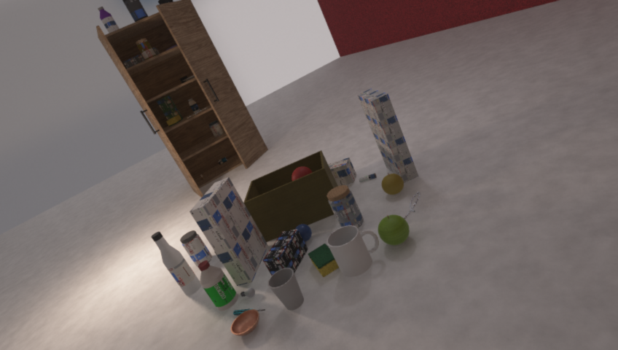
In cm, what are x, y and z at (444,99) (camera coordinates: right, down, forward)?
(67.9, -37.9, 185.1)

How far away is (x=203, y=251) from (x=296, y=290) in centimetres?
56.7

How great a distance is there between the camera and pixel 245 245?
1149 millimetres

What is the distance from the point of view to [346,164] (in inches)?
55.68

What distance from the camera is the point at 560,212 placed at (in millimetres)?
819

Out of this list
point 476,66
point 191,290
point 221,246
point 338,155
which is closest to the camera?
point 221,246

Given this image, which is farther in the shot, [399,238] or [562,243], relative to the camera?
[399,238]

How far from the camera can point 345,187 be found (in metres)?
1.12

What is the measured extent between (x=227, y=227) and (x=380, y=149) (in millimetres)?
641

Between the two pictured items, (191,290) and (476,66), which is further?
(476,66)

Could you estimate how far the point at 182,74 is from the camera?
2.54m

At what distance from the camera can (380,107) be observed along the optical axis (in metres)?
1.16

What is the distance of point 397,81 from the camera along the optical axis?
266.0 cm

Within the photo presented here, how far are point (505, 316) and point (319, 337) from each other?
37.1cm

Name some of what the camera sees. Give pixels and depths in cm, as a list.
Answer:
- box (230, 230): 109.8 cm
- jar (345, 206): 109.3 cm
- ball (304, 232): 116.4 cm
- bowl (245, 322): 95.0 cm

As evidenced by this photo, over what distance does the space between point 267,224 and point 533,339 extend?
33.82 inches

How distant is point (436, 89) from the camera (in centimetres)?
206.1

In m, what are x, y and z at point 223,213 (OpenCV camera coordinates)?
(-0.254, 0.113, 1.092)
